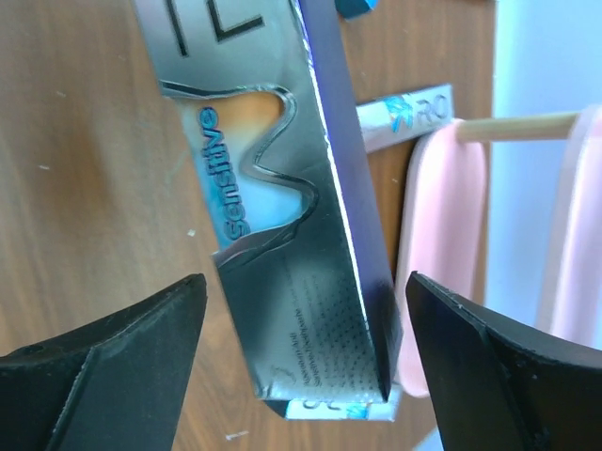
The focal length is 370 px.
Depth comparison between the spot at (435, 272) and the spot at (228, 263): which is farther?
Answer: The spot at (435, 272).
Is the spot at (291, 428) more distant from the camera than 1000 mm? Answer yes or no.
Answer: No
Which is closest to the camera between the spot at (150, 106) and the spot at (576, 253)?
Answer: The spot at (150, 106), it seems.
